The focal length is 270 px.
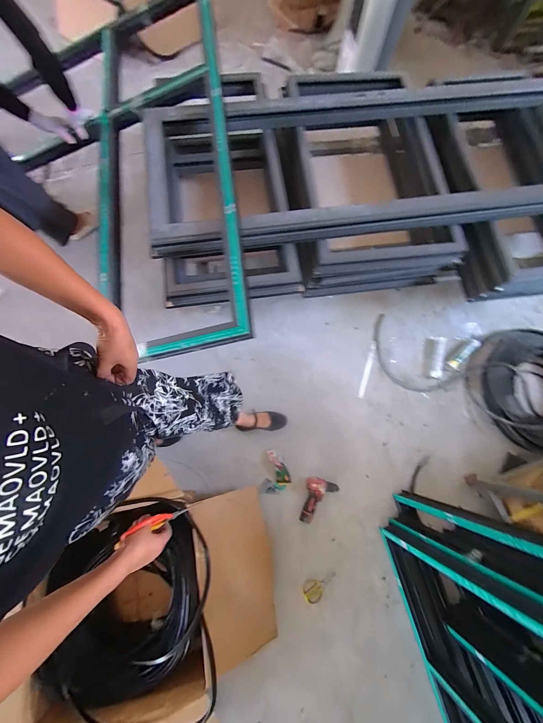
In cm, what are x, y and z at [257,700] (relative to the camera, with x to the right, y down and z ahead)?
(-6.2, 146.8, 114.7)

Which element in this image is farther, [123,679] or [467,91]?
[467,91]

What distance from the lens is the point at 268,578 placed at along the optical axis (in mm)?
1103

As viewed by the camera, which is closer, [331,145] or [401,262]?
[401,262]

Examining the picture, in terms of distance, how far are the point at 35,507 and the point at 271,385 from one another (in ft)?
4.095

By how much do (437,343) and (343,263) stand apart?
79.3 centimetres

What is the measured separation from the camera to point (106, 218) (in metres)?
1.810

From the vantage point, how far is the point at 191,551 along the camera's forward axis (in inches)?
41.49

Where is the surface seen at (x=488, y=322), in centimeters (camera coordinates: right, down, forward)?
(124.5, -22.4, 152.7)

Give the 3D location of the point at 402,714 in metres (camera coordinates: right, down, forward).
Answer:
(0.575, 1.548, 1.164)

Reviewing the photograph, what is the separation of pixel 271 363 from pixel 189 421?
2.452ft

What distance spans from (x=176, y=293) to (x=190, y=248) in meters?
0.194

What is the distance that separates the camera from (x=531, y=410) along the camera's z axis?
4.566 feet

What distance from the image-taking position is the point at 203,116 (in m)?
1.157

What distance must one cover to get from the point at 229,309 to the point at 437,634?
5.952ft

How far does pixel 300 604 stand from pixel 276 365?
113.1 centimetres

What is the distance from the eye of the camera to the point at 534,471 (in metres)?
1.252

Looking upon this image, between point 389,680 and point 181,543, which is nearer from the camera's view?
point 181,543

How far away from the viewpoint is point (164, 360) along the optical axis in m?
1.357

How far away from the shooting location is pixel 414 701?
1.182 meters

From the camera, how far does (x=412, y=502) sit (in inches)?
45.83
